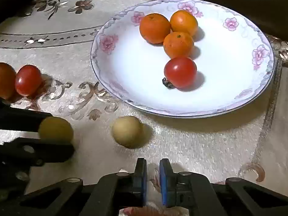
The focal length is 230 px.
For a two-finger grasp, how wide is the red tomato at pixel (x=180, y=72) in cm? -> About 2.9 cm, judging by the image.
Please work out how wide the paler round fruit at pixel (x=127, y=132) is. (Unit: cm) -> About 2.4 cm across.
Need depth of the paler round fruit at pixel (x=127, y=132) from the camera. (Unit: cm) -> 17.1 cm, roughly.
